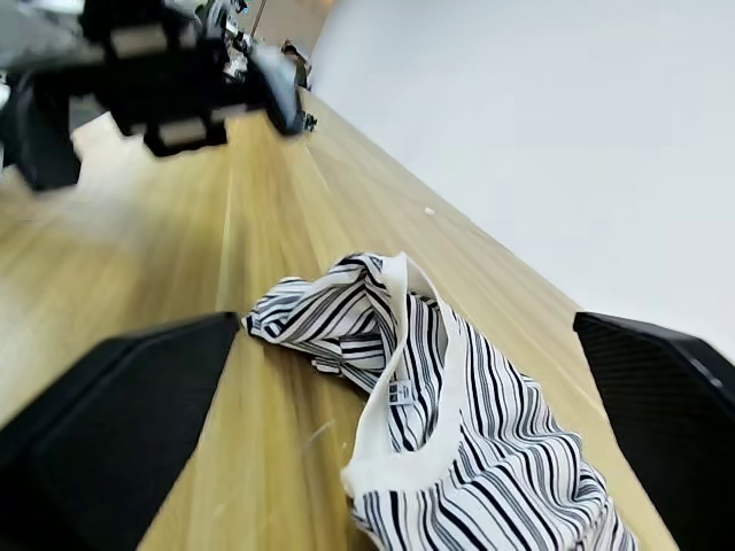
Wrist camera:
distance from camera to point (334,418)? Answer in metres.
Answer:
around 0.205 metres
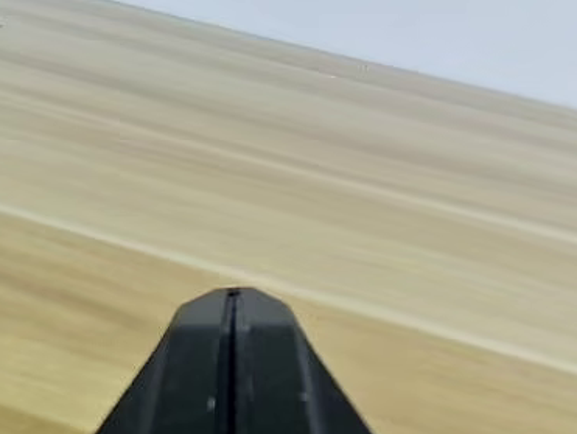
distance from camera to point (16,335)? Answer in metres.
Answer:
around 0.133 metres
